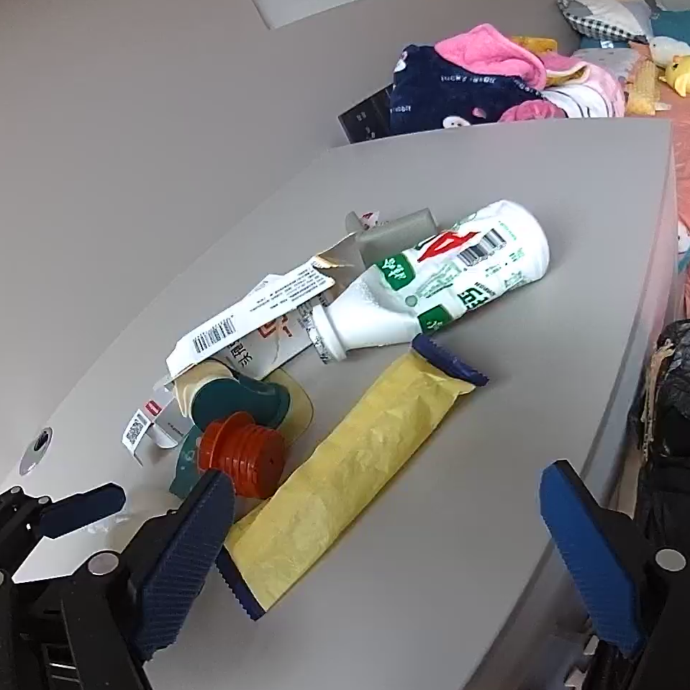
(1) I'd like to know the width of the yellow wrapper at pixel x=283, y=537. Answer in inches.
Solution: It's about 1.3 inches across.
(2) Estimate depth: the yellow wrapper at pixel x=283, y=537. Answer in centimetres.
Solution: 18.0 centimetres or so.
